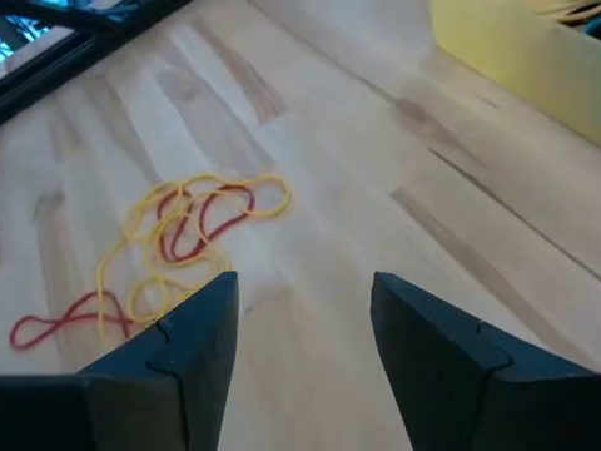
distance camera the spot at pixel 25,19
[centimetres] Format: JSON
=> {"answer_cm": 44}
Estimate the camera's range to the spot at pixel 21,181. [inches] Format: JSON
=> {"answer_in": 16}
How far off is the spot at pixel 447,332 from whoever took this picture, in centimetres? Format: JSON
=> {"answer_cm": 7}
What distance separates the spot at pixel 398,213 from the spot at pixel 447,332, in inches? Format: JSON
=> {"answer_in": 8}
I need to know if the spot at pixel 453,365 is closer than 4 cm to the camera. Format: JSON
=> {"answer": false}
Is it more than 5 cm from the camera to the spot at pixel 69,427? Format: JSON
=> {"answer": false}
